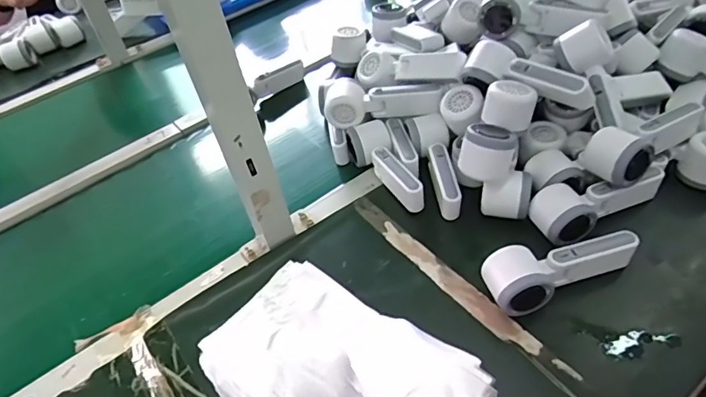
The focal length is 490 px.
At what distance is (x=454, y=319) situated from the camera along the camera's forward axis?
1.774 ft

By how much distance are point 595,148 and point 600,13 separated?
0.620 ft

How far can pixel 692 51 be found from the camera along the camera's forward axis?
2.175 ft

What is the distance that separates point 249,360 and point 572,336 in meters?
0.327

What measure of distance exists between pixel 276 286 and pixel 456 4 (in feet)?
1.637

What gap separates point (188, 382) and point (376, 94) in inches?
17.25

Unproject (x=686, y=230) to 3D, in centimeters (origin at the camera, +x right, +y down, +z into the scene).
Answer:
(39.3, 3.8, 58.8)

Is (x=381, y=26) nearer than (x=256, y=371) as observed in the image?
No

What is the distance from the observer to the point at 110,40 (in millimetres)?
1023

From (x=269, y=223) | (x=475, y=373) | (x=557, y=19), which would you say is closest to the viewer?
(x=475, y=373)

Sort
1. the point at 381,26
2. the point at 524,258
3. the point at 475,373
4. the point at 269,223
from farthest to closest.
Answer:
the point at 381,26, the point at 269,223, the point at 524,258, the point at 475,373

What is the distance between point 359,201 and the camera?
2.170 feet

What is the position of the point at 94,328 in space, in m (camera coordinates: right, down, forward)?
(-0.310, 0.156, 0.585)

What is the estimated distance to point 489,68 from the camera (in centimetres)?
63.9

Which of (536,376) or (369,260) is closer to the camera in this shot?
(536,376)

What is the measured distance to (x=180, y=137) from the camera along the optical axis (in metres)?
0.820

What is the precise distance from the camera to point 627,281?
0.552m

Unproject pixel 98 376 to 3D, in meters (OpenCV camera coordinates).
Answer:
(-0.281, 0.196, 0.537)

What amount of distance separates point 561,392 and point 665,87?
436 mm

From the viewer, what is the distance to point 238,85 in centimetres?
46.7

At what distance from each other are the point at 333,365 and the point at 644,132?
18.03 inches

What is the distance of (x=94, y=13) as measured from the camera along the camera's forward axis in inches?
38.85

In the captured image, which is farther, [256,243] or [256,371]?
[256,243]
